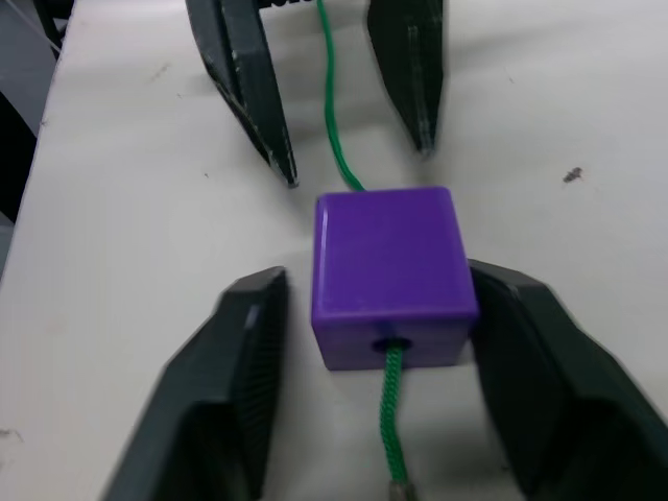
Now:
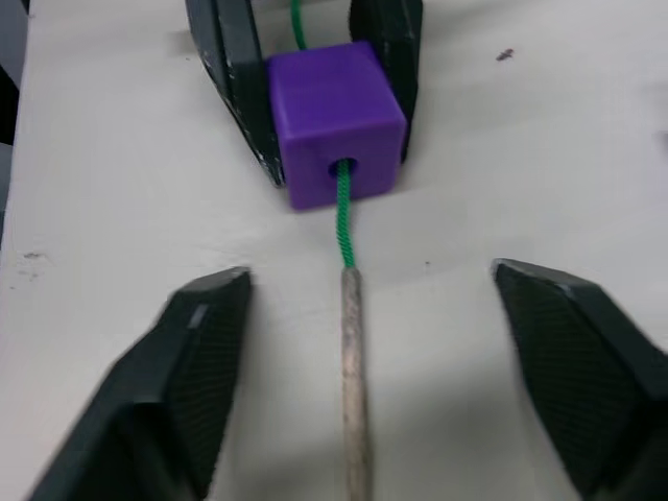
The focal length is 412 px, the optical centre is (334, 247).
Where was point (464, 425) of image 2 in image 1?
out of view
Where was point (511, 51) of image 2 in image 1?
[576, 166]
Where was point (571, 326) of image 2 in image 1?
on the gripper
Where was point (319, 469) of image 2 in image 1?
out of view
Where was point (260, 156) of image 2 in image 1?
on the gripper
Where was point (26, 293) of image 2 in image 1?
out of view
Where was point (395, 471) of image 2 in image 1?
out of view
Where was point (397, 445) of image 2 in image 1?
out of view
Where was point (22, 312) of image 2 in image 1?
out of view
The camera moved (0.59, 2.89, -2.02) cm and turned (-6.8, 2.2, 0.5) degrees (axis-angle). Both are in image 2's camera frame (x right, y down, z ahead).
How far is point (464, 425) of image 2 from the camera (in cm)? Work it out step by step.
Match in image 1: out of view, so can't triangulate
Depth ≈ 8.7 cm
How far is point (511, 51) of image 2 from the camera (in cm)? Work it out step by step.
Match in image 1: (576, 166)
Lens distortion: small
Corrected for the turn = (576, 166) rotated by (6.8, -2.2, -0.5) degrees = (561, 114)
Parallax in y = 114 - 51 = 63 px
Pixels from centre = 114 - 247 = -133 px
Depth = (focal length * move down - pixels from centre * move ahead) / parallax = (412 * 2.89 - (-133) * (-2.02)) / 63 = (1190.68 - 268.66) / 63 = 922.02 / 63 = 14.6 cm
